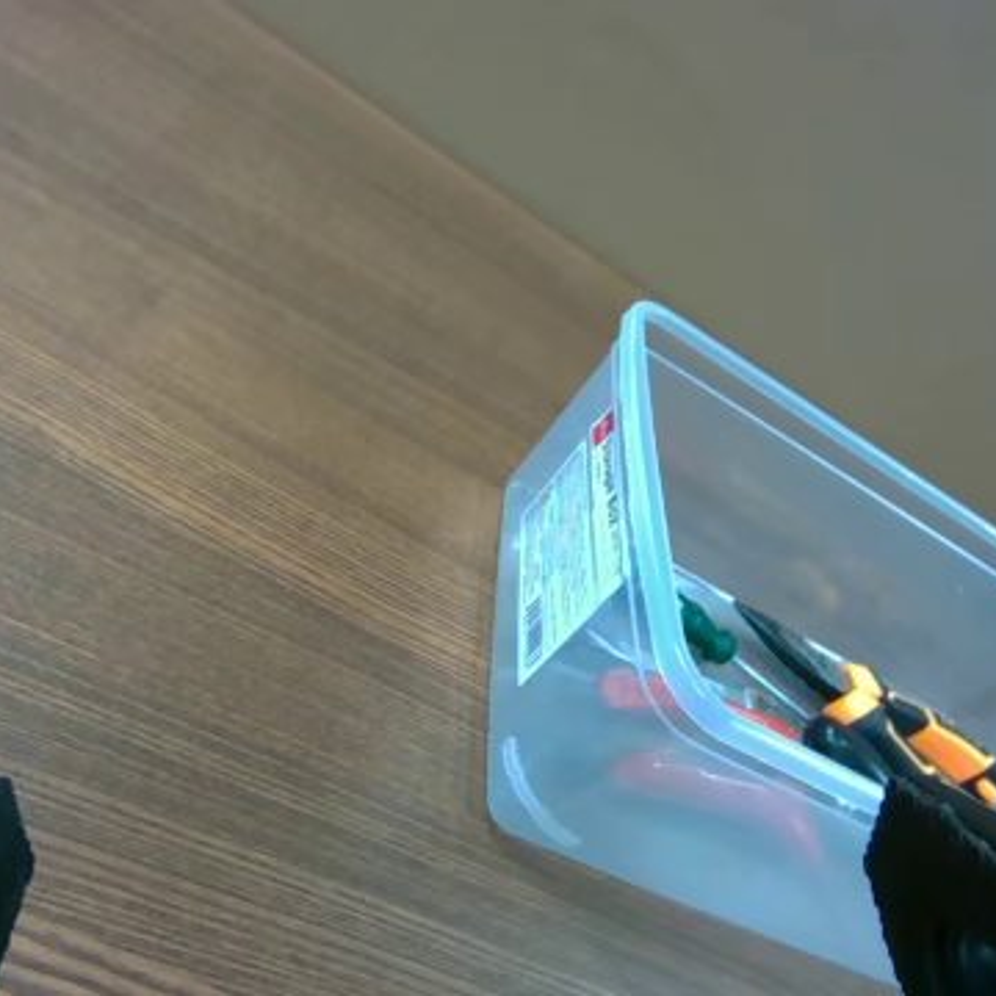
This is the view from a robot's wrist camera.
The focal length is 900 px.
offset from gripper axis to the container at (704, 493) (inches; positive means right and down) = (4, 4)
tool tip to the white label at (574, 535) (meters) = 0.20
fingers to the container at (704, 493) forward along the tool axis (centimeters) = 28
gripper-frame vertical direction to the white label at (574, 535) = down
